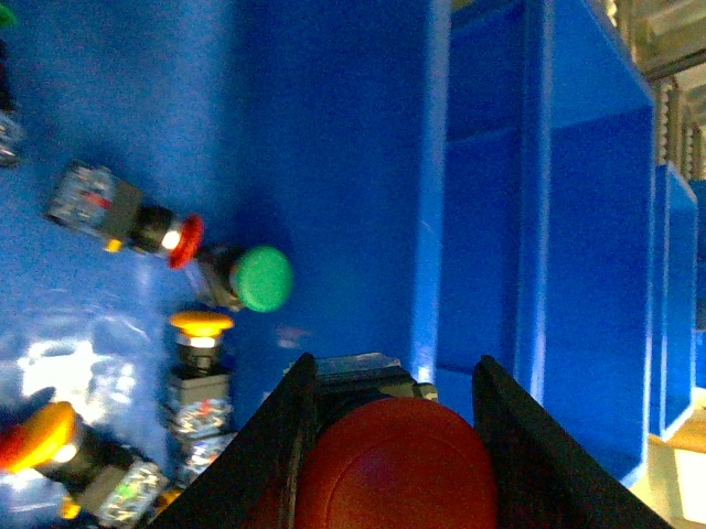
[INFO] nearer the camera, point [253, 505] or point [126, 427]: Point [253, 505].
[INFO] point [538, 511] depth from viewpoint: 64 mm.
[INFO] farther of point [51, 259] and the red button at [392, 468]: Point [51, 259].
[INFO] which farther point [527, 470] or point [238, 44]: Point [238, 44].
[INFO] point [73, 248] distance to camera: 244 mm.
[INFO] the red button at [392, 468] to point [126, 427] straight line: 239 mm.
